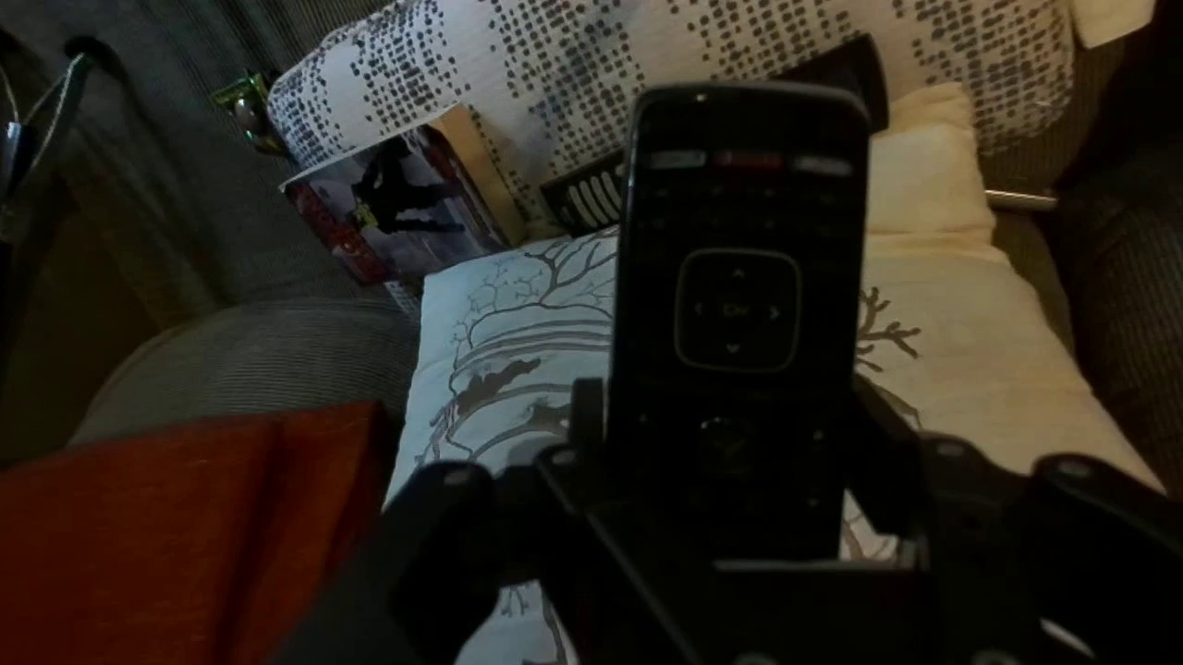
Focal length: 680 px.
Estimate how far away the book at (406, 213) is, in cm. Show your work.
True span ≈ 10.8 cm
Edge pixels: (374, 144), (433, 272)
Span in pixels = √((433 - 374)² + (272 - 144)²) = 141 px
Distance = focal length · true span / span in pixels = 680 · 10.8 / 141 = 52.1 cm
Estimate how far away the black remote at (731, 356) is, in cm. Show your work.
True span ≈ 9.8 cm
Edge pixels: (717, 551), (753, 84)
Span in pixels = √((753 - 717)² + (551 - 84)²) = 468 px
Distance = focal length · true span / span in pixels = 680 · 9.8 / 468 = 14.2 cm
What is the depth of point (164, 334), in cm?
82.0
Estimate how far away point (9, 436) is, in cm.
80.6
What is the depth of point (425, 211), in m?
0.507
